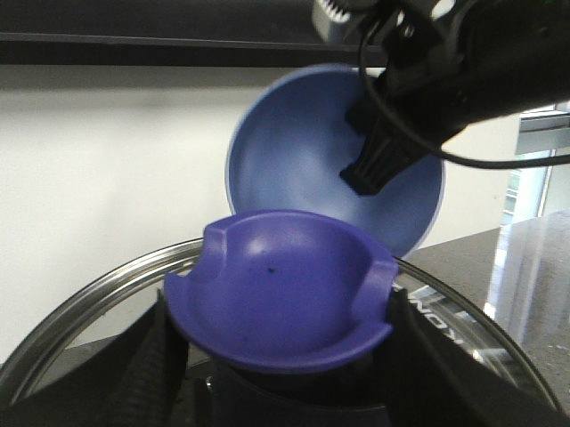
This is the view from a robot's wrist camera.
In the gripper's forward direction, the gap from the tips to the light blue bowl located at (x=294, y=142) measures 220 mm.
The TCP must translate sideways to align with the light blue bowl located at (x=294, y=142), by 10 mm right.
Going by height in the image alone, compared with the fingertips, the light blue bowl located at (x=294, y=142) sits higher.
